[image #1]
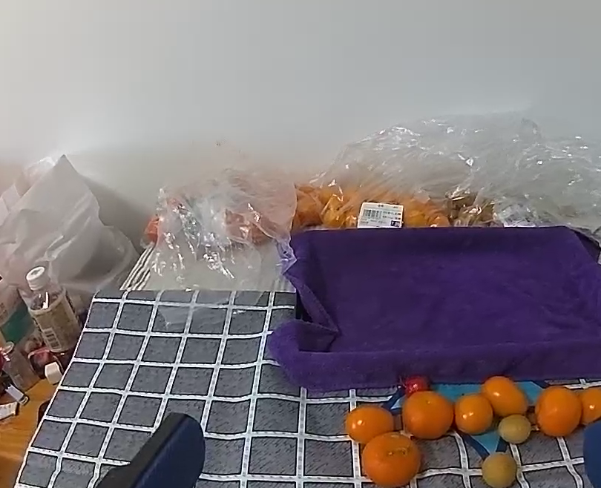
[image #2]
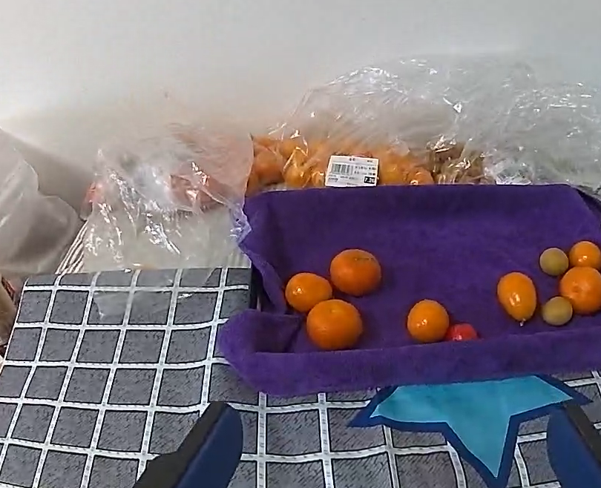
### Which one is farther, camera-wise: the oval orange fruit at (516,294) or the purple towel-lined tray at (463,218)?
The purple towel-lined tray.

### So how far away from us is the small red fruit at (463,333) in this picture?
30.8 centimetres.

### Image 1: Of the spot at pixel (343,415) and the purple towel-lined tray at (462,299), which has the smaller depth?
The spot at pixel (343,415).

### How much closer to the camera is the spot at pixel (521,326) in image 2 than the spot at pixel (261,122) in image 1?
32.9 centimetres.

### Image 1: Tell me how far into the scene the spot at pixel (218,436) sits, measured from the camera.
34.7 centimetres.

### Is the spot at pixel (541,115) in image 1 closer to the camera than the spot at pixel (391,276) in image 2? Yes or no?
No.

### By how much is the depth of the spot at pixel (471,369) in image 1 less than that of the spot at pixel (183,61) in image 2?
19.0 centimetres.

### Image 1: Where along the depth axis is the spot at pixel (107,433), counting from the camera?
34.8 centimetres.

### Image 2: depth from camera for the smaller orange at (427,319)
31.7 centimetres.

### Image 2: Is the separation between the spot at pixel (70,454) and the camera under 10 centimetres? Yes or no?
No.

